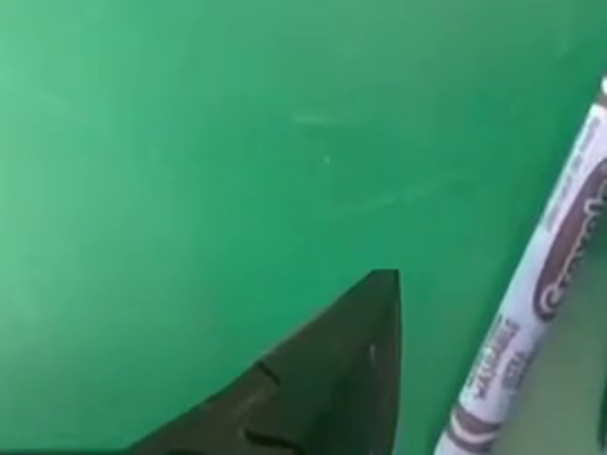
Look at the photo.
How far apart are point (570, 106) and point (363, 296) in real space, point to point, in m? 0.046 metres
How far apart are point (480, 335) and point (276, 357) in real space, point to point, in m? 0.054 metres
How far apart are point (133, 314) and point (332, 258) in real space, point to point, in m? 0.037 metres
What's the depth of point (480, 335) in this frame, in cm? 12.2 centimetres
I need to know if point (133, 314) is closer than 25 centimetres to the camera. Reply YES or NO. YES
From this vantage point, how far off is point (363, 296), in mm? 96 millimetres
